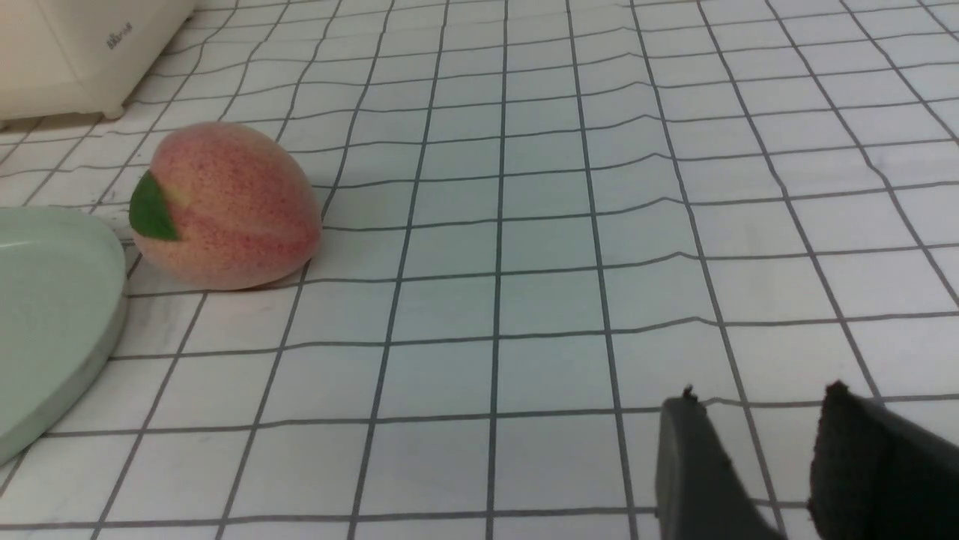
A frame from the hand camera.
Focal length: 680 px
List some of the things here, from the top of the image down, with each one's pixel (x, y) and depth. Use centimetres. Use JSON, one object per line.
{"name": "white plastic box", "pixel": [57, 56], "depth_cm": 41.4}
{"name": "pink peach", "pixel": [243, 213], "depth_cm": 28.9}
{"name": "pale green plate", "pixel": [63, 277], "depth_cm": 34.5}

